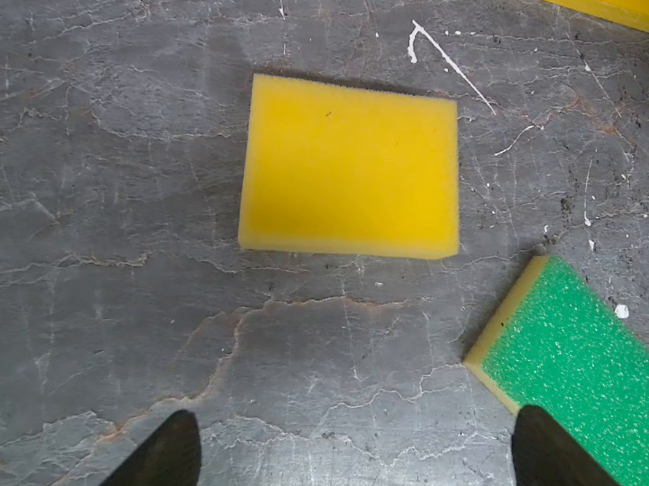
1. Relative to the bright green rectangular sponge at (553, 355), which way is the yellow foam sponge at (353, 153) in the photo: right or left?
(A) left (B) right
(A)
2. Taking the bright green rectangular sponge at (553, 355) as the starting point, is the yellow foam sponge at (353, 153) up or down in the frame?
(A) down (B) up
(B)
